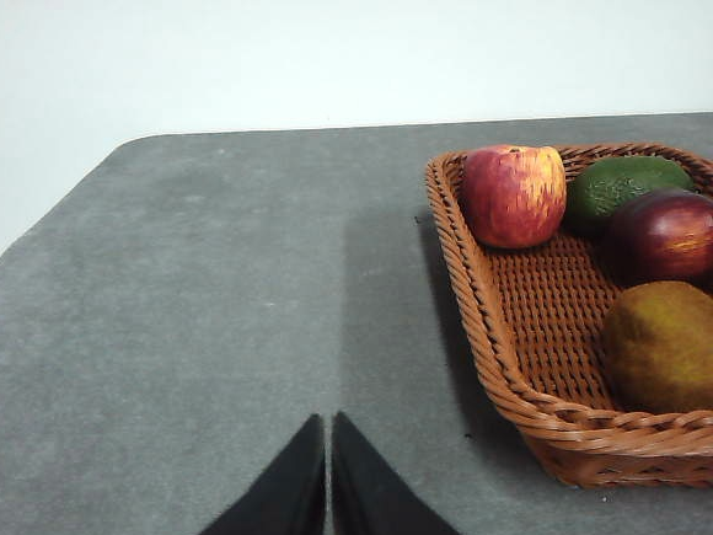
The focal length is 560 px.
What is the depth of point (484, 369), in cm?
22.6
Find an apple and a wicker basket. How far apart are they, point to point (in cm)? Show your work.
Apple: pixel (512, 199), depth ≈ 36.2 cm
Wicker basket: pixel (534, 304), depth ≈ 34.2 cm
Difference across the image ≈ 6.8 cm
Depth difference = 36.2 - 34.2 = 2.0 cm
Distance = sqrt(difference across the image^2 + depth difference^2) = sqrt(6.8^2 + 2.0^2) = 7.1 cm
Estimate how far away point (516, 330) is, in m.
0.321
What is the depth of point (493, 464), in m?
0.254
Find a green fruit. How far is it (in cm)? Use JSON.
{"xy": [618, 178], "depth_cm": 37.7}
